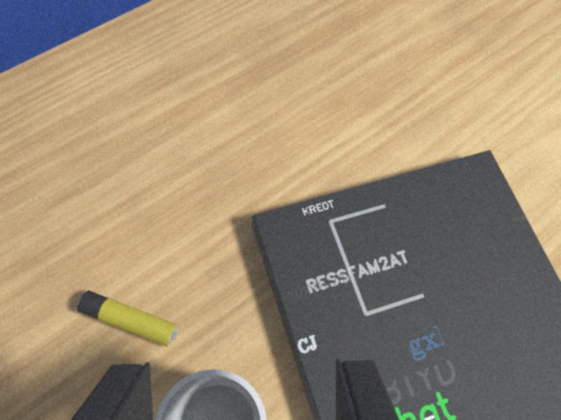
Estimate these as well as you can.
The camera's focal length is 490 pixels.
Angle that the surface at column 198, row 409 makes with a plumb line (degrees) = 90
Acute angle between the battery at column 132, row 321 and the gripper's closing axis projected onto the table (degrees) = 21
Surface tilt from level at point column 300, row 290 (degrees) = 0
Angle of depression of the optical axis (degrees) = 68
